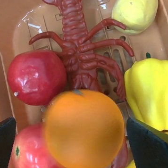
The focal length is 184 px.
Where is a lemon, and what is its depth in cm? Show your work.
Pixel: (135, 8)
Opposite edges: (116, 0), (154, 19)
Apparent span = sqrt((154 - 116)^2 + (19 - 0)^2) = 42 px
Real span: about 5.6 cm
Depth = focal length * real span / apparent span = 184 * 5.6 / 42 = 24.5 cm
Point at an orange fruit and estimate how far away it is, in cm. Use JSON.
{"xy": [83, 130], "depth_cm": 17.6}
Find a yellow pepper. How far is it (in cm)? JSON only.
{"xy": [156, 92], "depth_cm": 20.9}
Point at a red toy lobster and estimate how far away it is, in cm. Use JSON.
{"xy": [75, 26], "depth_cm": 26.7}
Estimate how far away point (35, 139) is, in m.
0.224
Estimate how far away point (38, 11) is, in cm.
32.1
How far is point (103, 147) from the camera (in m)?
0.176
